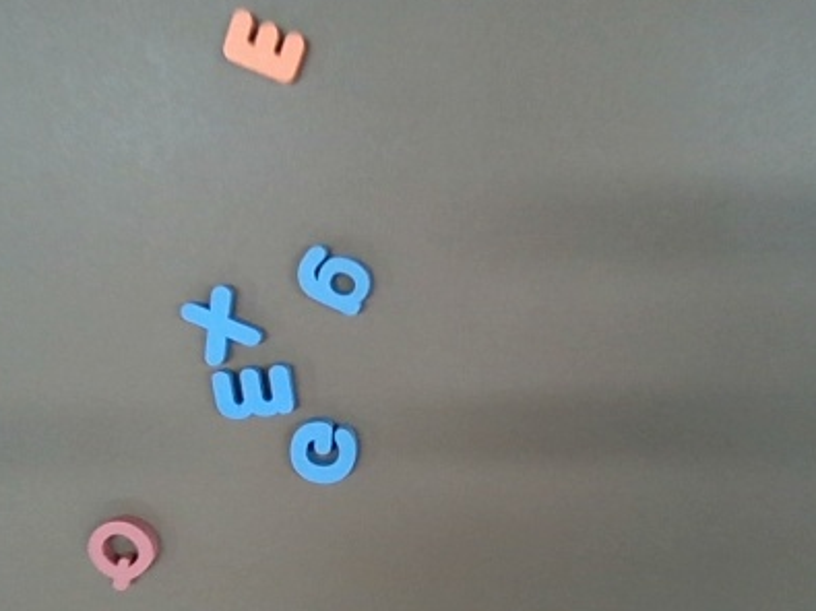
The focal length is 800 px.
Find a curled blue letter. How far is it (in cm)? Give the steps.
Position in the image: (327, 448)
Edges: (290, 452), (358, 452)
Size in the image = 358 - 290 = 68 px
Physical size: about 3.3 cm
Distance from the camera = focal length * physical size / size in the image = 800 * 3.3 / 68 = 38.8 cm
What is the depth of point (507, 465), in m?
0.40
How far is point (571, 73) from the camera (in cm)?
34.6
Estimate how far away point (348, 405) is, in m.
0.39
